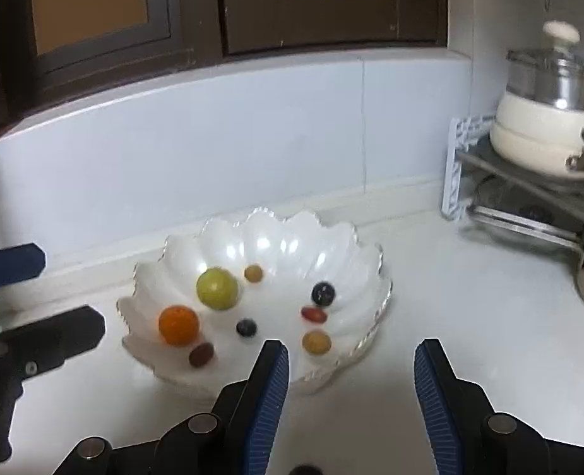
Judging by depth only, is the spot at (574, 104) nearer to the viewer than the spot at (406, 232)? yes
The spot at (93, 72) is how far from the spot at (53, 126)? 15.2 centimetres
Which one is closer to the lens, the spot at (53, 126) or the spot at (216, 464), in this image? the spot at (216, 464)
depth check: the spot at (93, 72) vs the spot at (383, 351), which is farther the spot at (93, 72)
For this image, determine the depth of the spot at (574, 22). 35.3 centimetres
